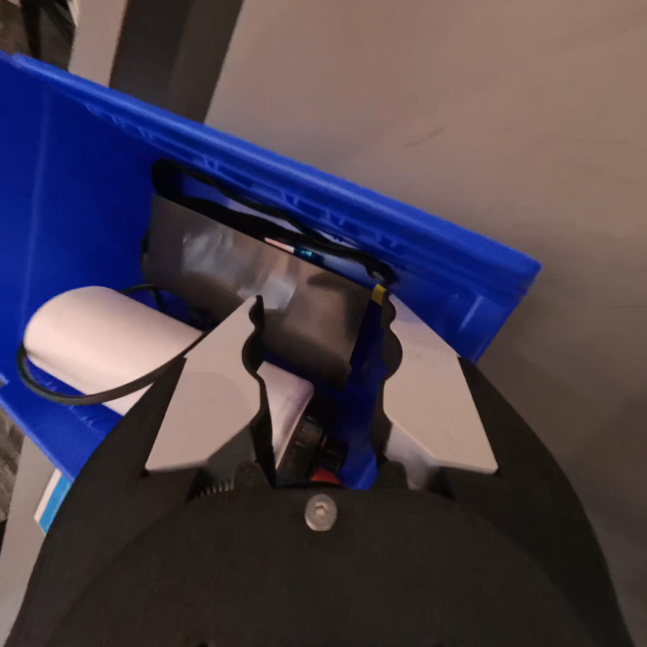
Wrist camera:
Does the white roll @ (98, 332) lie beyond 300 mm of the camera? no
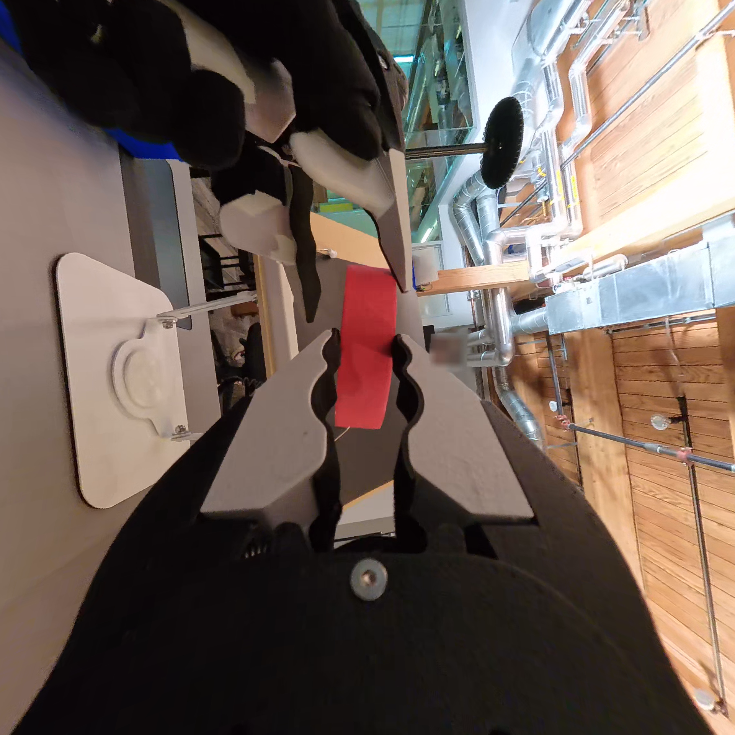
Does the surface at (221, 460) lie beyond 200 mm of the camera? no
